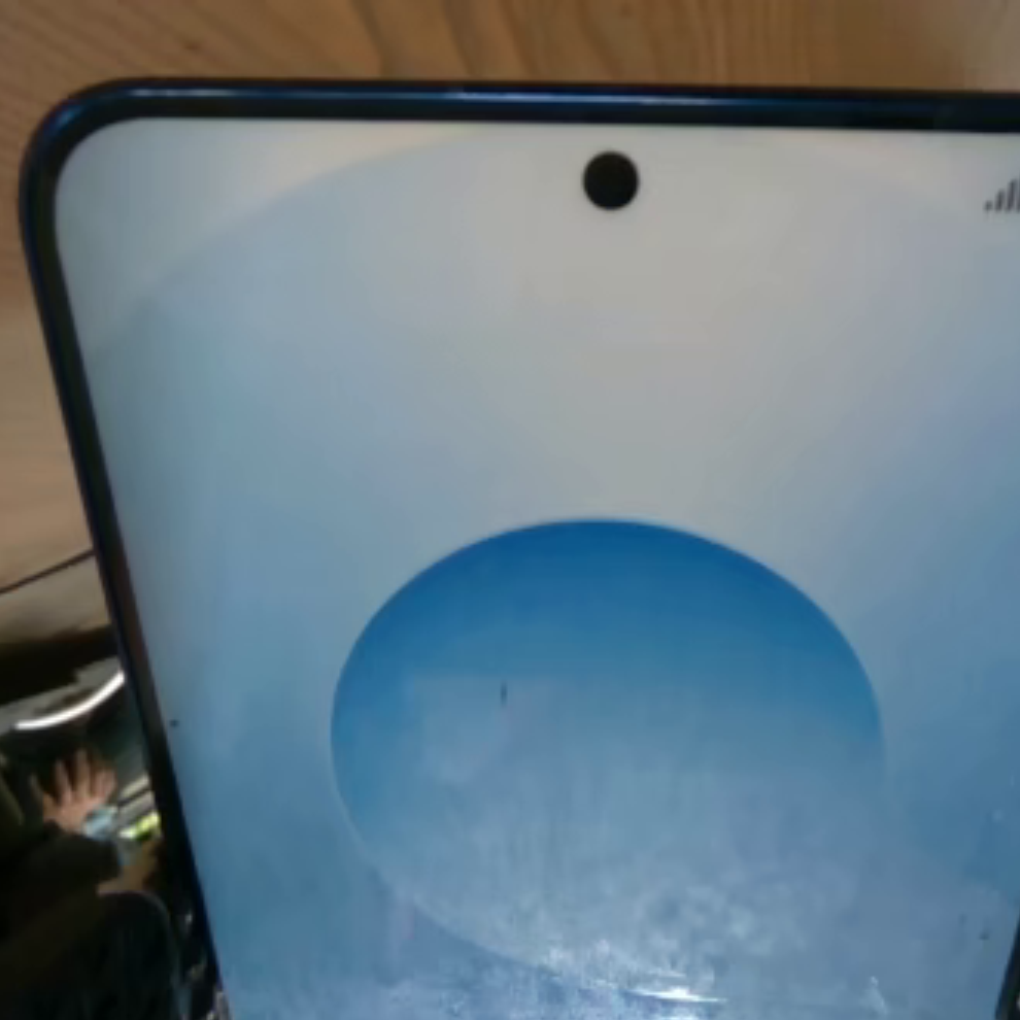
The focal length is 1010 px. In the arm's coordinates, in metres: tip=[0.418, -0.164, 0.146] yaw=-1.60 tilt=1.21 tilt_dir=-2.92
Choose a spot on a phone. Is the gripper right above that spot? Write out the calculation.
Phone: pixel (622, 403)
Going straight down, the gripper lands at: (609, 912)
Error right in the picture: about 0.025 m
Error up in the picture: about 0.024 m
Picture right, in the arm's axes = (cos(yaw), sin(yaw)) = (cos(-1.60), sin(-1.60)) = (-0.029, -1.000)
Picture up, in the arm's axes = (-sin(yaw), cos(yaw)) = (1.000, -0.029)
Move = error right * picture right + error up * picture up = 0.025 * (-0.029, -1.000) + 0.024 * (1.000, -0.029) = (0.023, -0.026) m
Goal = tip + move = (0.418, -0.164) + (0.023, -0.026) = (0.441, -0.190) m
Length of the move = sqrt(0.023^2 + (-0.026)^2) = 0.035 m
Lined up (within 0.02 m)? 0.035 >= 0.02, so no
